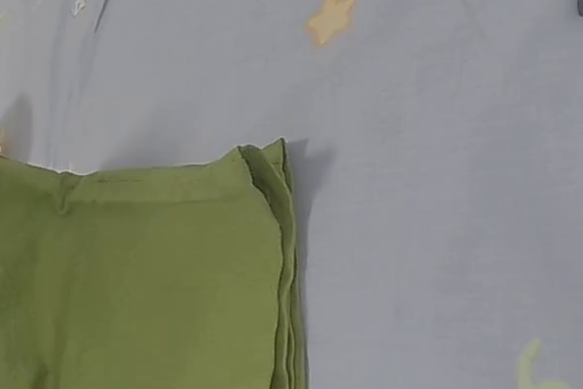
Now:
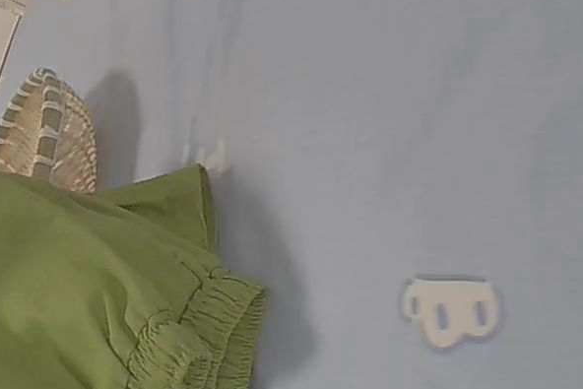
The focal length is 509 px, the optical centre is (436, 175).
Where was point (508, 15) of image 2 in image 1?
[223, 74]
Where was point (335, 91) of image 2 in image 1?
[130, 129]
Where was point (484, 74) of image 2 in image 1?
[202, 123]
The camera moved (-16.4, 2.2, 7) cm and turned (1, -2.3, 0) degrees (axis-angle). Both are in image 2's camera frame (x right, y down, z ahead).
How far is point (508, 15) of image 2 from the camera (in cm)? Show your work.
Match in image 1: (223, 74)
Lens distortion: too large to triangulate
Estimated depth ~ 25.5 cm
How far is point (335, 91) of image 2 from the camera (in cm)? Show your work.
Match in image 1: (130, 129)
Lens distortion: too large to triangulate
Estimated depth ~ 30.5 cm
